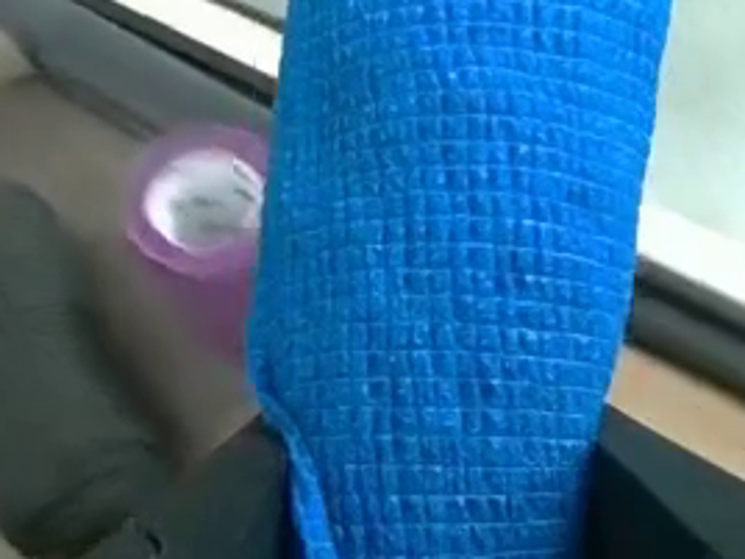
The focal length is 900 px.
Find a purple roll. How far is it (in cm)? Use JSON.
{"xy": [198, 173], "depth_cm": 23.0}
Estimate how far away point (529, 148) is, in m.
0.093
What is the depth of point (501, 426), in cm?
8.9
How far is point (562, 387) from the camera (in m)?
0.092
